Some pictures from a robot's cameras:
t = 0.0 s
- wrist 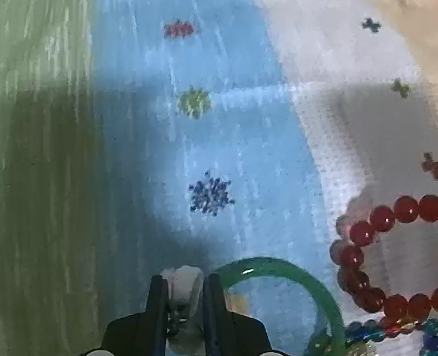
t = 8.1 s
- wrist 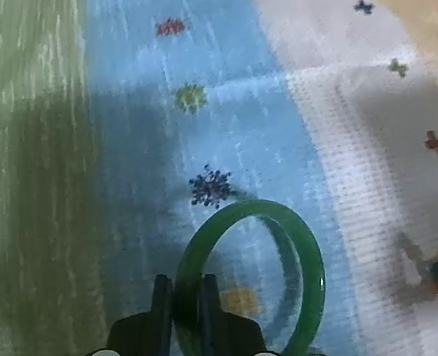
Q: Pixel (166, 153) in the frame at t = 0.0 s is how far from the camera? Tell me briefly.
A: Estimated at 204 mm.
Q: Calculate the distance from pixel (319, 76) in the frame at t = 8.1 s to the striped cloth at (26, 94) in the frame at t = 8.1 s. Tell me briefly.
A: They're about 180 mm apart.
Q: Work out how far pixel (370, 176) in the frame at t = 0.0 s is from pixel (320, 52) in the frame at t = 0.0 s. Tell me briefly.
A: Roughly 92 mm.
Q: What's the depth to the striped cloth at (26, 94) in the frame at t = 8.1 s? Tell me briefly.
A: Its depth is about 212 mm.
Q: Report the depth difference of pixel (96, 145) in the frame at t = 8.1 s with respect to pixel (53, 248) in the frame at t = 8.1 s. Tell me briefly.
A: The gap is 27 mm.
